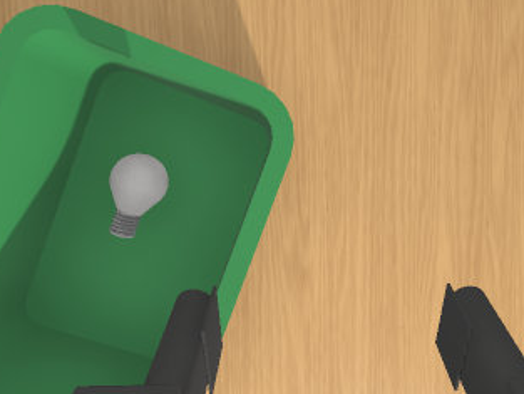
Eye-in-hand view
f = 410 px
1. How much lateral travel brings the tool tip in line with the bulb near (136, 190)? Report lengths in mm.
Left 82 mm
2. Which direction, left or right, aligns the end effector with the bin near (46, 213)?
Left
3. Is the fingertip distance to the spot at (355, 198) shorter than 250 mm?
Yes
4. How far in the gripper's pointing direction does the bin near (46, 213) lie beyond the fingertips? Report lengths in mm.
88 mm
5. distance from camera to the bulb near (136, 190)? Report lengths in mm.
188 mm
